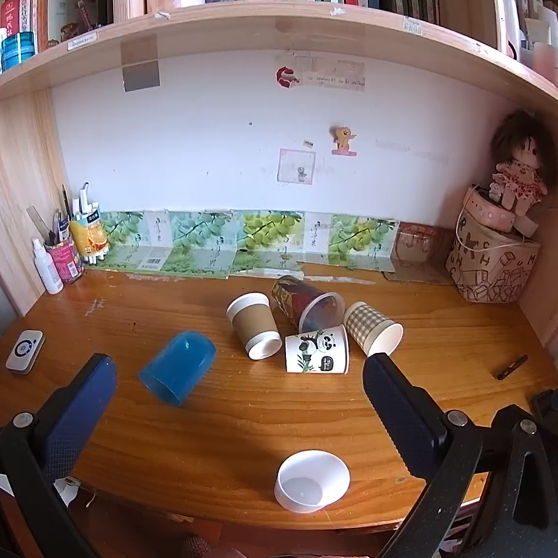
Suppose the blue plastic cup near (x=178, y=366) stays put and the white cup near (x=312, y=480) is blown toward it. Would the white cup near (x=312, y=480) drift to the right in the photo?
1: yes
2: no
2: no
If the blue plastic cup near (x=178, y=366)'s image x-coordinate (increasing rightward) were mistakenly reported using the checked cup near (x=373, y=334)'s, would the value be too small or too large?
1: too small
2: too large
2: too large
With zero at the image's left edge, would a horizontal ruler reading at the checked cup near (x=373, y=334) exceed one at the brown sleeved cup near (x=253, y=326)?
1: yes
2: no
1: yes
